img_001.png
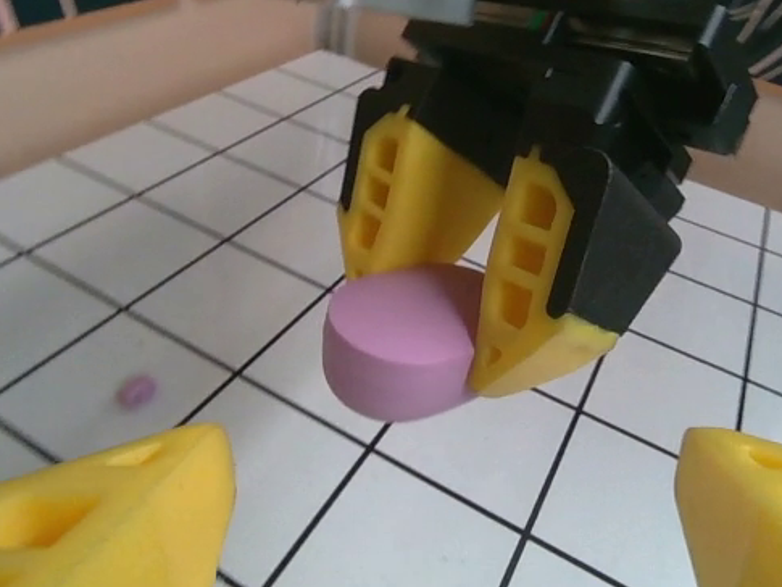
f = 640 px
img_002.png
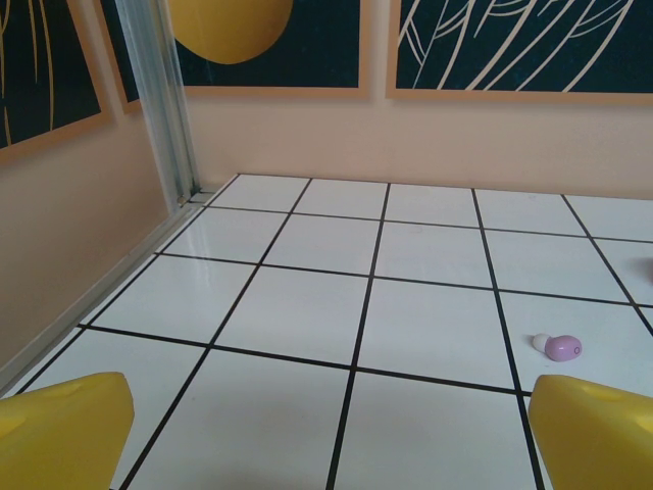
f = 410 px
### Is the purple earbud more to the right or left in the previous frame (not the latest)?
Left

